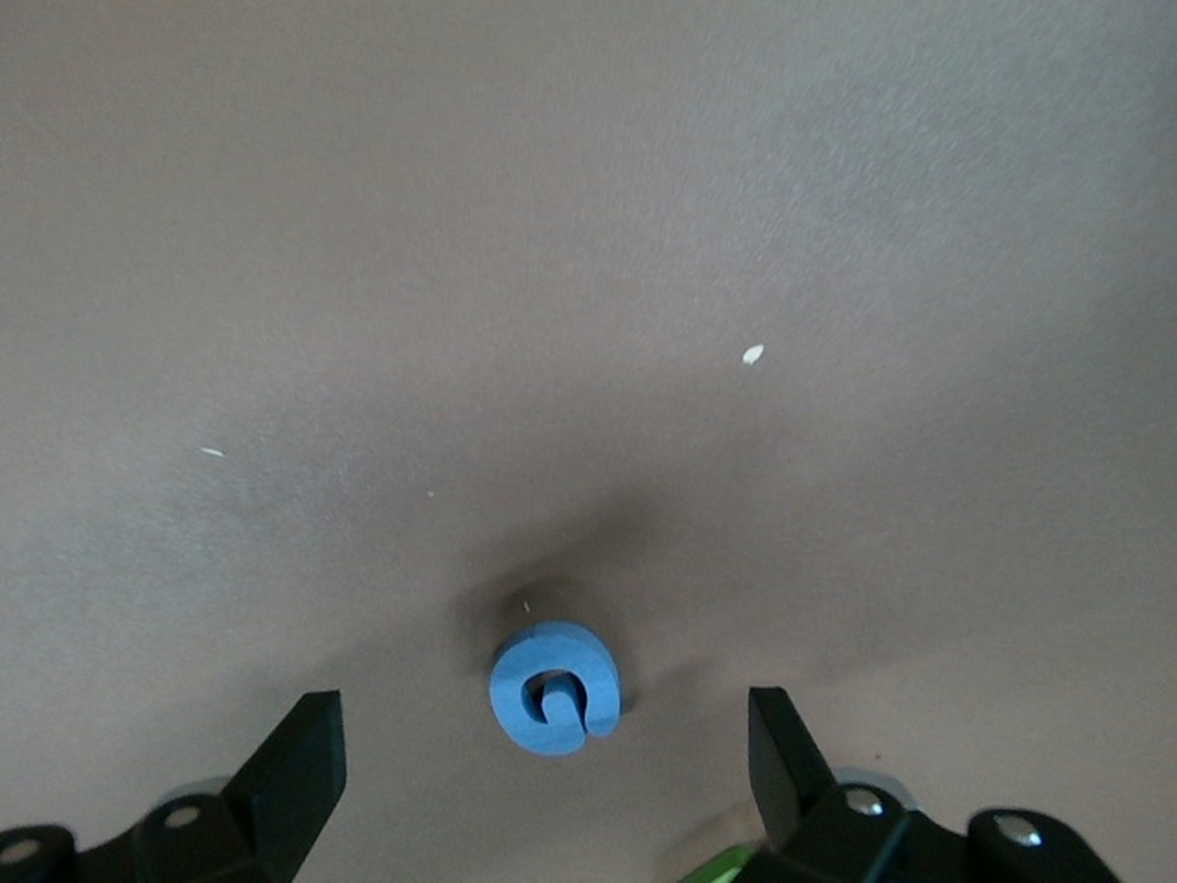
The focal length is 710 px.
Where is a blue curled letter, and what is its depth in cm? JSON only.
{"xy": [561, 652], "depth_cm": 17.2}
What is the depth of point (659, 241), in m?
0.165
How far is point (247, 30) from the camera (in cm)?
16.4
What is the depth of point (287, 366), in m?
0.175
